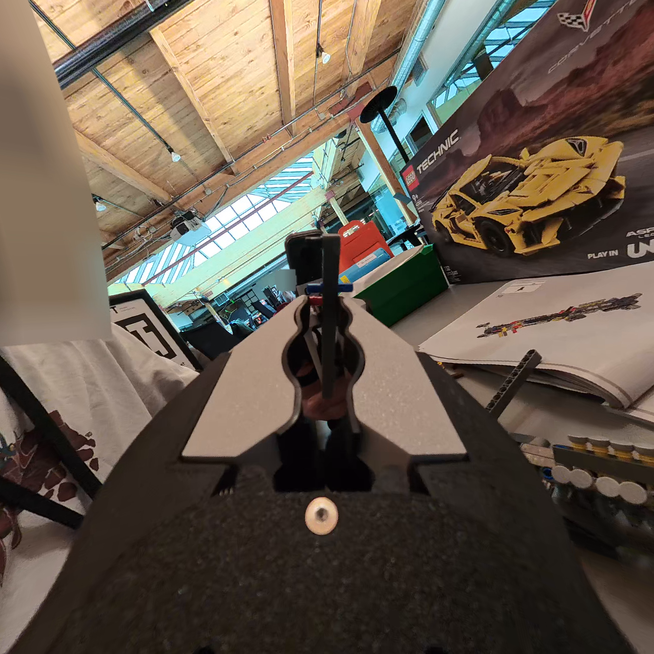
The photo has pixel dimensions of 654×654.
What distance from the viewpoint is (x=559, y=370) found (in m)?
0.198

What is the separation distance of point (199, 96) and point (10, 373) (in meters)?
4.459

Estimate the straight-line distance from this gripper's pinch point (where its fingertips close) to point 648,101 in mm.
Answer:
324

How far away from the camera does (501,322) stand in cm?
35.0

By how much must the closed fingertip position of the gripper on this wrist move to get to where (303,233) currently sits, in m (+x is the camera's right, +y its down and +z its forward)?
(-0.024, -0.083, 0.134)

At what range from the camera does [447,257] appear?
1.854 ft

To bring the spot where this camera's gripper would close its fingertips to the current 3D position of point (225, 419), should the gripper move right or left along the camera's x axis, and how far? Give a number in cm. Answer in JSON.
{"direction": "left", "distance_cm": 2.6}

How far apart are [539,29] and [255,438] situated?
1.405ft

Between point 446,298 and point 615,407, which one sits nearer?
point 615,407

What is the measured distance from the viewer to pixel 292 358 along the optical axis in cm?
10.0

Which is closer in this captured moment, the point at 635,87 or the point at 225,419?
the point at 225,419

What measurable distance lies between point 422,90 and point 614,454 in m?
6.681

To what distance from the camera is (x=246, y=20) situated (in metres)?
2.881

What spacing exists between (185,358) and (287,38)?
3996mm

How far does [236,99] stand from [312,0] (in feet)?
4.558

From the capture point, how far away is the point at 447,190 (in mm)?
471

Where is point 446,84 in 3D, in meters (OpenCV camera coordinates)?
(2.084, -4.235, 4.788)

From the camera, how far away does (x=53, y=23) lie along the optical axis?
6.667 ft

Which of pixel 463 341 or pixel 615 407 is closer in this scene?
pixel 615 407

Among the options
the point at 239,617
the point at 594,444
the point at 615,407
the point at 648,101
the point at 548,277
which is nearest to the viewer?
the point at 239,617

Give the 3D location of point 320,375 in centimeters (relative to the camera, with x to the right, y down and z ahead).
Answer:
(-0.4, 3.5, 19.5)

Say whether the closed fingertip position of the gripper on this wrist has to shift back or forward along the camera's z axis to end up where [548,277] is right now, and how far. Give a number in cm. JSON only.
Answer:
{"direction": "forward", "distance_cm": 23.8}

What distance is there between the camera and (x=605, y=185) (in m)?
0.278

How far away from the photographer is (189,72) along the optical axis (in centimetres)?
301.9

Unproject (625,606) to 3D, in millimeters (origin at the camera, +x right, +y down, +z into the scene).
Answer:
(122, 114, 112)

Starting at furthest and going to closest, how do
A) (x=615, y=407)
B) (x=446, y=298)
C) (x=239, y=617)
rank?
1. (x=446, y=298)
2. (x=615, y=407)
3. (x=239, y=617)

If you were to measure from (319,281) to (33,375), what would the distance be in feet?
0.941
